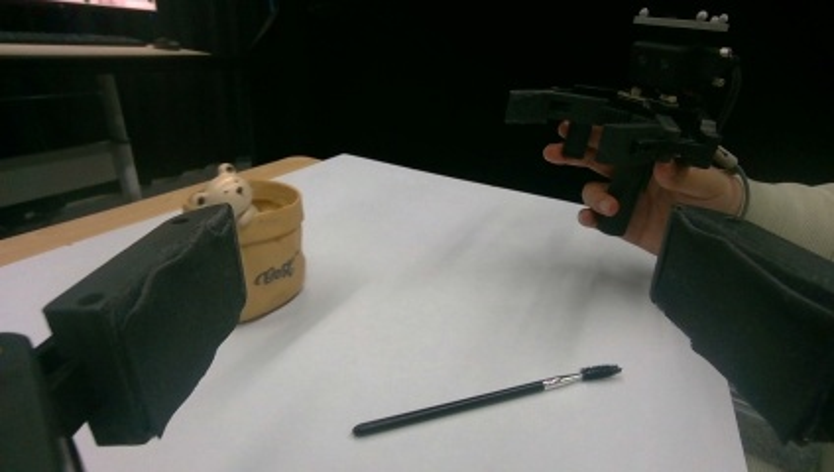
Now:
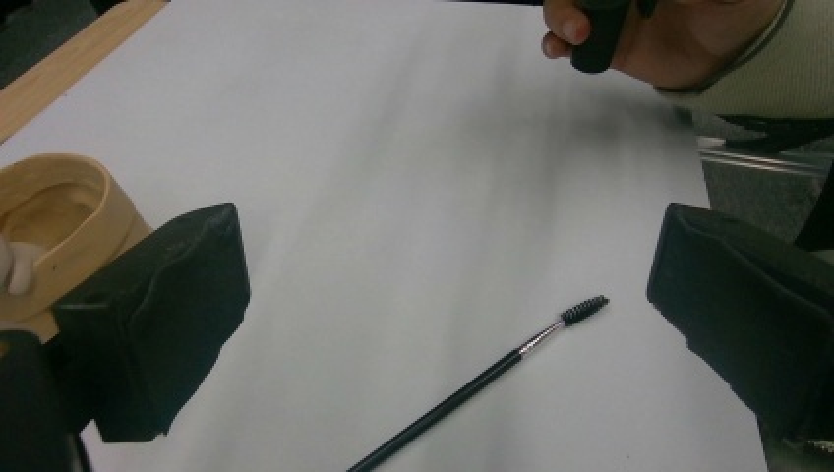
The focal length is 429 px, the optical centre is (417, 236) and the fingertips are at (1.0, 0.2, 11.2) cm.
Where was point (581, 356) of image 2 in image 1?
[594, 400]
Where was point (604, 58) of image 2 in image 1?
[622, 222]
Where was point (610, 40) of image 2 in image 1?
[629, 208]
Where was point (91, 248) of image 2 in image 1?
[280, 222]
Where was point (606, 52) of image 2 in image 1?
[624, 218]
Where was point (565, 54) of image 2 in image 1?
[593, 221]
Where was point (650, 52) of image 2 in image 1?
[656, 232]
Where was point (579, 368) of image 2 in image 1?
[592, 407]
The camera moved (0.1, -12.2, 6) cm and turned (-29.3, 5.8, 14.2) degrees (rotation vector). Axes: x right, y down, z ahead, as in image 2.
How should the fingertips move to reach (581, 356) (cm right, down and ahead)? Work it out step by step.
Same point in image 1: (594, 400)
Lens distortion: small
Without the rotation = (594, 400) rotated by (29.3, -5.8, -14.2) degrees = (545, 133)
Disparity in y = 133 - 356 = -223 px
Pixels from centre = 133 - 236 = -103 px
Depth = (focal length · move down - pixels from centre · move ahead) / disparity = (429 · (-12.2) - (-103) · 6) / (-223) = (-5233.8 - (-618)) / (-223) = -4615.8 / (-223) = 20.7 cm
Right of the camera = (x - centre x) · depth / focal length = (581 - 417) · 20.7 / 429 = 7.9 cm
Down from the camera = (y - centre y) · depth / focal length = (356 - 236) · 20.7 / 429 = 5.8 cm
From the fingertips = (right, down, depth) - fingertips = (7.9, 5.8, 20.7) - (1.0, 0.2, 11.2) = (6.9, 5.6, 9.5) cm
If I closed now, would that point be between the fingertips? no
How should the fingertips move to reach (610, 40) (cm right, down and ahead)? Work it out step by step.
Same point in image 1: (629, 208)
Lens distortion: small
Without the rotation = (629, 208) rotated by (29.3, -5.8, -14.2) degrees = (571, -93)
Disparity in y = -93 - 40 = -133 px
Pixels from centre = -93 - 236 = -329 px
Depth = (focal length · move down - pixels from centre · move ahead) / disparity = (429 · (-12.2) - (-329) · 6) / (-133) = (-5233.8 - (-1974)) / (-133) = -3259.8 / (-133) = 24.5 cm
Right of the camera ≈ 11.2 cm
Down from the camera ≈ -11.3 cm
From the fingertips = (right, down, depth) - fingertips = (11.2, -11.3, 24.5) - (1.0, 0.2, 11.2) = (10.2, -11.5, 13.3) cm
If I closed now, would that point be between the fingertips? no
